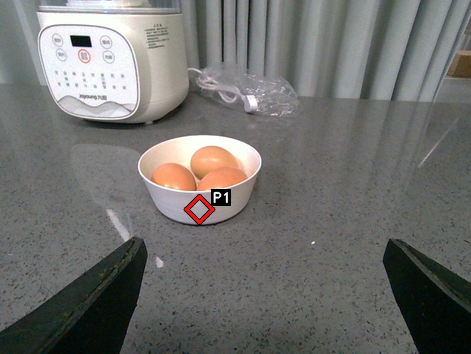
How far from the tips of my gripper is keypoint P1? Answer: approx 0.156 m
